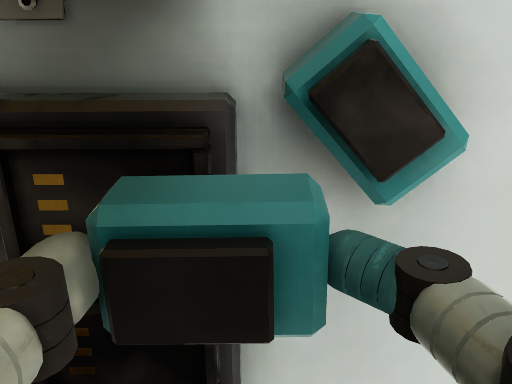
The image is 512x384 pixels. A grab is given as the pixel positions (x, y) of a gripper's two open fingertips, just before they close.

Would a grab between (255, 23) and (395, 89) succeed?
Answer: No

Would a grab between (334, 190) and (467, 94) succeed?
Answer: Yes

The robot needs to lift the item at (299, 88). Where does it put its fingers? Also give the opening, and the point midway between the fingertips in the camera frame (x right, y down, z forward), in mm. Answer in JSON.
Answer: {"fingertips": [[312, 159], [438, 58]], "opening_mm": 83, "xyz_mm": [62, -43, 260]}

